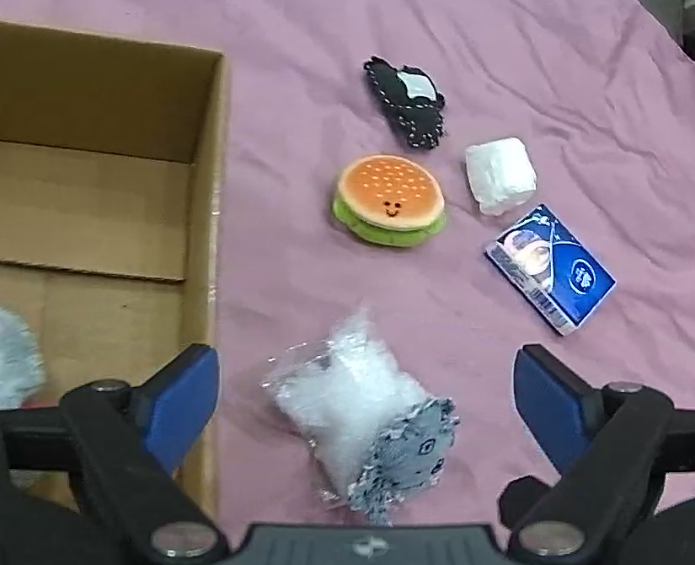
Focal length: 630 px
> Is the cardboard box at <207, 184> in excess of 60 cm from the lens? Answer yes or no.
No
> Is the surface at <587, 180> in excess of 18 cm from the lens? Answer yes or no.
Yes
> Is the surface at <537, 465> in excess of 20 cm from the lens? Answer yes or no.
Yes
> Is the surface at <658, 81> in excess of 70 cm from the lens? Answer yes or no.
No
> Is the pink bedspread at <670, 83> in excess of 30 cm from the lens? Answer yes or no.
Yes
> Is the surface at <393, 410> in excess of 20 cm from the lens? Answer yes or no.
Yes
